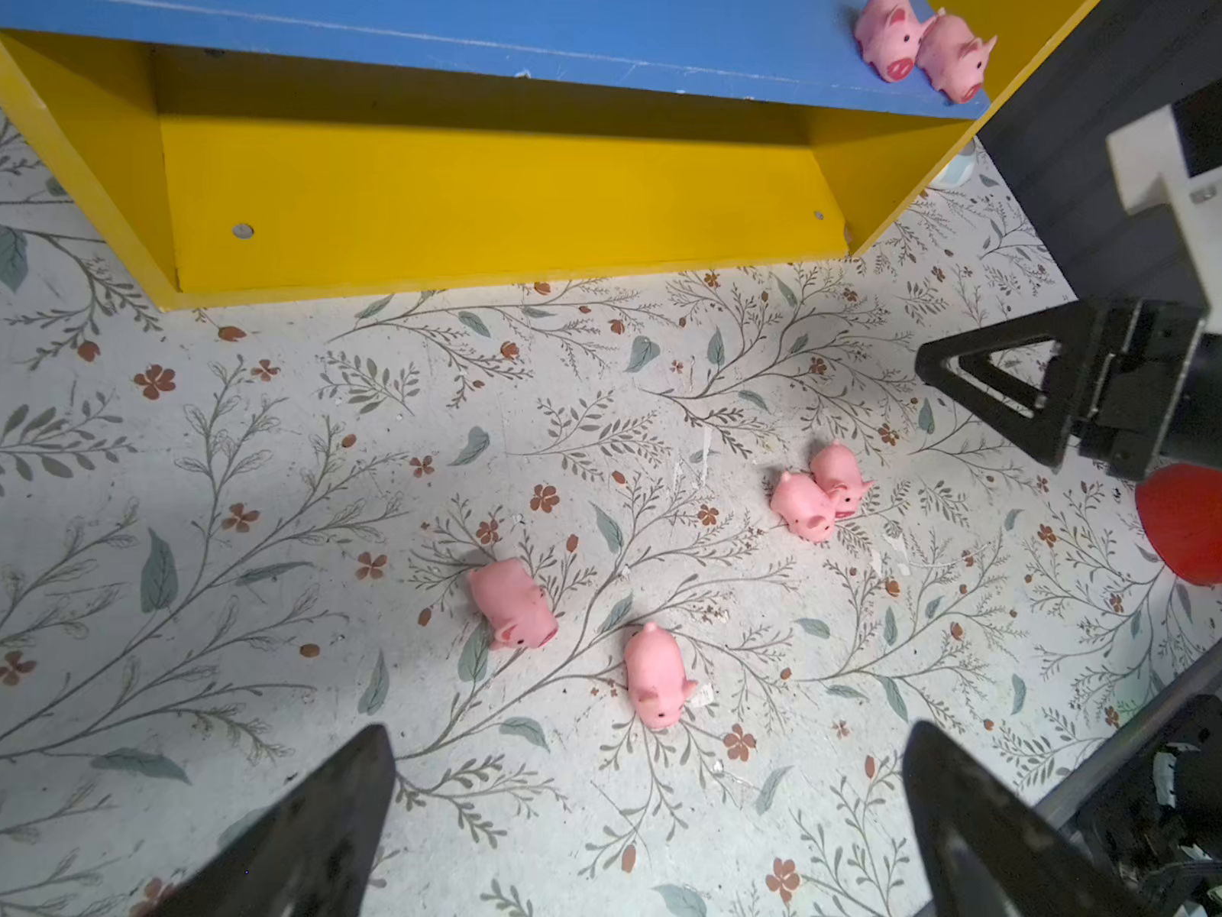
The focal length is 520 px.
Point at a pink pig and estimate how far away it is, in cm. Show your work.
Pixel: (506, 594)
Opposite edges: (499, 561), (528, 647)
Apparent size = √((528 − 499)² + (647 − 561)²) = 91 px
Physical size ≈ 4.1 cm
Distance from the camera = focal length × physical size / apparent size = 520 × 4.1 / 91 = 23.4 cm
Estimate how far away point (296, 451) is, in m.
0.27
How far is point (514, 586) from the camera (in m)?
0.25
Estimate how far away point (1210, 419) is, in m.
0.21
